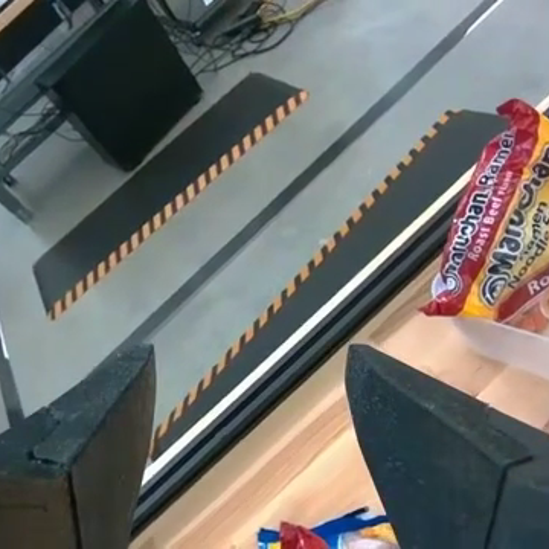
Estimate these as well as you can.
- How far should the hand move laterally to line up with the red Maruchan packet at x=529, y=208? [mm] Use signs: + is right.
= 171
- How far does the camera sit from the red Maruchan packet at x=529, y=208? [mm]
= 276
